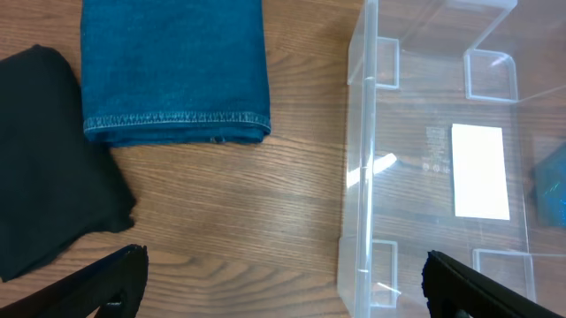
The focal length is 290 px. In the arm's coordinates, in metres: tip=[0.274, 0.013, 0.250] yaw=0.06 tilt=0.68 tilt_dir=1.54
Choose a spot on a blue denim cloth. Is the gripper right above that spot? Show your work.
Blue denim cloth: pixel (175, 87)
Going straight down, the gripper lands at: (267, 234)
Error right in the picture: about -0.105 m
Error up in the picture: about 0.158 m
Picture right, in the arm's axes = (cos(yaw), sin(yaw)) = (cos(0.06), sin(0.06)) = (0.998, 0.060)
Picture up, in the arm's axes = (-sin(yaw), cos(yaw)) = (-0.060, 0.998)
Move = error right * picture right + error up * picture up = -0.105 * (0.998, 0.060) + 0.158 * (-0.060, 0.998) = (-0.114, 0.151) m
Goal = tip + move = (0.274, 0.013) + (-0.114, 0.151) = (0.160, 0.164) m
Distance to move = sqrt((-0.114)^2 + 0.151^2) = 0.189 m
Lined up (within 0.02 m)? 0.189 >= 0.02, so no
